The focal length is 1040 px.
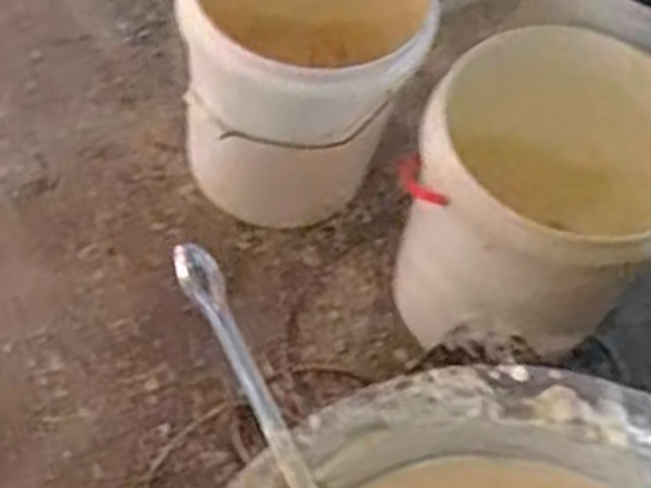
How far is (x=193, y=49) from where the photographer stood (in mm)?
1224

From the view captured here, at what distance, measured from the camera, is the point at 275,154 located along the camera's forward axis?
4.388ft

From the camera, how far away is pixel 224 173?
1364 mm

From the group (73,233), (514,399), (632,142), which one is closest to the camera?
(514,399)

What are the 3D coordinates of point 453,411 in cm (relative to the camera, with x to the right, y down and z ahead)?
(7.7, 10.1, 64.0)

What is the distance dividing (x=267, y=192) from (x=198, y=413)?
30.6cm

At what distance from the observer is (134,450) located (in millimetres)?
1305

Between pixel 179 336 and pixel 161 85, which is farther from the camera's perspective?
pixel 161 85

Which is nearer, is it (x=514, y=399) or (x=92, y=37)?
(x=514, y=399)

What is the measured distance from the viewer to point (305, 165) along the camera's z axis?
4.447 ft

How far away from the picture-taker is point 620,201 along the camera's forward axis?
1304 mm

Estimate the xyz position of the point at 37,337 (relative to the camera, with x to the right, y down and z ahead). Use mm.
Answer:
(-383, 125, 1360)

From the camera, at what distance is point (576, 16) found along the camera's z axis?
1.262 m

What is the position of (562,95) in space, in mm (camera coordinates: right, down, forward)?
(284, -179, 1278)

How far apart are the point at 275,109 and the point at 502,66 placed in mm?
283

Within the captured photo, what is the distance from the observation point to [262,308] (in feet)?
4.601

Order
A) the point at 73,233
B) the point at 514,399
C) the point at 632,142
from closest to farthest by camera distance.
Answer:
the point at 514,399 → the point at 632,142 → the point at 73,233

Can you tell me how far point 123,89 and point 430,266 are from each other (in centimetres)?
50.7

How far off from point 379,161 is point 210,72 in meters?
0.396

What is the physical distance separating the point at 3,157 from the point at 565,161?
2.504 feet

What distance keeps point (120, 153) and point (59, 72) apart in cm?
16.5

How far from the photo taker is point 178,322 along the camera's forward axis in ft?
4.479
